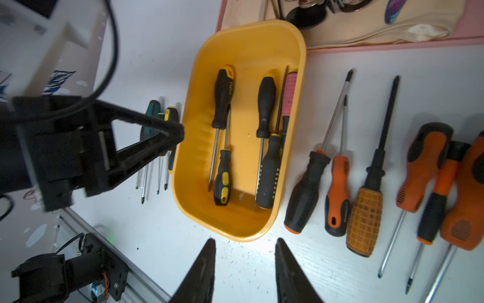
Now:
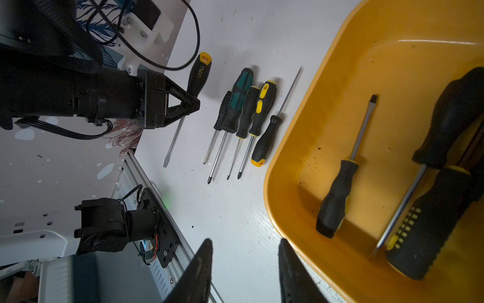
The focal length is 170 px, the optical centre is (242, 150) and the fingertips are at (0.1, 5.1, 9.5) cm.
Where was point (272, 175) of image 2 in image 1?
[177, 178]
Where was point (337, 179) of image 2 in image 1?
[219, 164]
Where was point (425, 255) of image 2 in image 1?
[268, 190]
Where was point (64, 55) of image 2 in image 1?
out of view
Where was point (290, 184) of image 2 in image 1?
[200, 180]
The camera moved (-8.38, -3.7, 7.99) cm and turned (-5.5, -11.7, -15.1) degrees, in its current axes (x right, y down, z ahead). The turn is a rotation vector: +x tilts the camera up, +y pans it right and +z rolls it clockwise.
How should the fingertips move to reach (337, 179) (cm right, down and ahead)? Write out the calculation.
Same point in image 1: (219, 164)
Lens distortion: small
Corrected for the turn = (219, 164) rotated by (5.5, 11.7, 15.1) degrees = (253, 146)
Shift in x = 253 − 337 = -84 px
Pixels from centre = 253 − 242 = 11 px
Depth = (focal length × move right − pixels from centre × move ahead) ÷ shift = (170 × (-8.38) − 11 × 7.99) ÷ (-84) = (-1424.6 − 87.89) ÷ (-84) = -1512.49 ÷ (-84) = 18.0 cm
Right of the camera ≈ 10.1 cm
Down from the camera ≈ 2.9 cm
Offset = (right, down, depth) − fingertips = (10.1, 2.9, 18.0) − (0.1, 5.1, 9.5) = (10.0, -2.2, 8.5) cm
Between the fingers? no
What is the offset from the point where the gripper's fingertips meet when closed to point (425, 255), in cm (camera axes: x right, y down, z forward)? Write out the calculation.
Same point in image 1: (268, 190)
Lens distortion: small
Corrected for the turn = (268, 190) rotated by (5.5, 11.7, 15.1) degrees = (294, 185)
Shift in x = 294 − 425 = -131 px
Pixels from centre = 294 − 242 = 52 px
Depth = (focal length × move right − pixels from centre × move ahead) ÷ shift = (170 × (-8.38) − 52 × 7.99) ÷ (-131) = (-1424.6 − 415.48) ÷ (-131) = -1840.08 ÷ (-131) = 14.0 cm
Right of the camera ≈ 15.2 cm
Down from the camera ≈ 8.1 cm
Offset = (right, down, depth) − fingertips = (15.2, 8.1, 14.0) − (0.1, 5.1, 9.5) = (15.1, 3.0, 4.5) cm
Between the fingers? no
